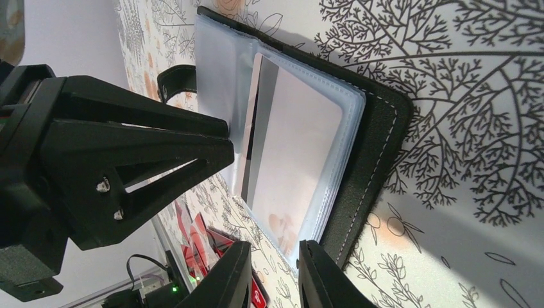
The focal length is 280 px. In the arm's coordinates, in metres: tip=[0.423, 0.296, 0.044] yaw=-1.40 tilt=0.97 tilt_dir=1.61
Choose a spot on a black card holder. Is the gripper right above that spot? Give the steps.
Black card holder: pixel (388, 112)
Spot straight below the gripper: (338, 227)
Gap right in the image ≈ 0.017 m
Gap up in the image ≈ 0.049 m
Image right, in the arm's axes = (cos(yaw), sin(yaw)) = (cos(-1.40), sin(-1.40)) = (0.170, -0.985)
Image up, in the arm's axes = (-sin(yaw), cos(yaw)) = (0.985, 0.170)
Move = gap right × image right + gap up × image up = 0.017 × (0.170, -0.985) + 0.049 × (0.985, 0.170) = (0.051, -0.008) m
Target = tip + move = (0.423, 0.296) + (0.051, -0.008) = (0.474, 0.288) m
Length of the move = √(0.051² + (-0.008)²) = 0.052 m
Lined up (within 0.02 m)? 0.052 ≥ 0.02, so no
